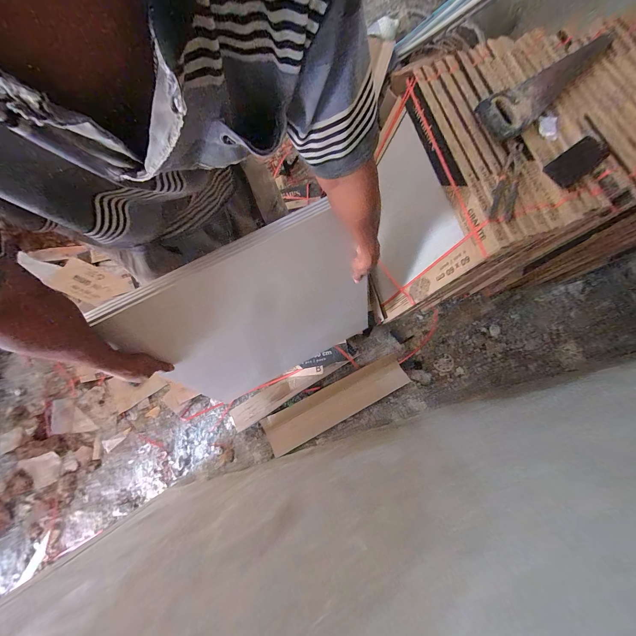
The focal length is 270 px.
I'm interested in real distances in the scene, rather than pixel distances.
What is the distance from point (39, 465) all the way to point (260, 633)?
52.49 inches

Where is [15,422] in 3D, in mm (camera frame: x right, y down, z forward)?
(-1265, 436, 1134)

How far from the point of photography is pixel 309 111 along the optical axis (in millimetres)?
273

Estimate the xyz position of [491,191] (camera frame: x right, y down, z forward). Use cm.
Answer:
(43.3, -31.5, 67.6)

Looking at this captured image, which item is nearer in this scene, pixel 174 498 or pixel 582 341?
pixel 174 498

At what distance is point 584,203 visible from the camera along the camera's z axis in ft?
2.29

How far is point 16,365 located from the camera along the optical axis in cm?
116.5

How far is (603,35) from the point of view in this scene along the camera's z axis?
0.82 m

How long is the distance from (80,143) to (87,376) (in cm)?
132.1

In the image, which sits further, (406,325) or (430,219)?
(406,325)

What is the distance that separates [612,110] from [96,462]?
2.10m

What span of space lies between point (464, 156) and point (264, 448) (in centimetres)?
110.9

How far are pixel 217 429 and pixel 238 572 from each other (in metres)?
0.74

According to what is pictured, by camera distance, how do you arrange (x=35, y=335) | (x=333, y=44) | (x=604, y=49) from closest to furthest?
1. (x=333, y=44)
2. (x=35, y=335)
3. (x=604, y=49)

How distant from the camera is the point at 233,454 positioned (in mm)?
1003

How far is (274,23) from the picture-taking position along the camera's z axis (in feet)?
0.65

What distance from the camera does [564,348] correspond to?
1118 mm

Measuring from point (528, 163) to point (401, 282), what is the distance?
457mm

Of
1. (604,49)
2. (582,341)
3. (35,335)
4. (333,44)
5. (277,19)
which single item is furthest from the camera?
(582,341)

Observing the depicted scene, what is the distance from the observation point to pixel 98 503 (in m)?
1.04

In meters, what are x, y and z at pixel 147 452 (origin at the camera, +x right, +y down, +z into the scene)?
(-0.674, 0.532, 1.074)

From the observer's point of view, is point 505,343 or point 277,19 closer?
point 277,19

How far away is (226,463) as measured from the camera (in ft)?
3.26
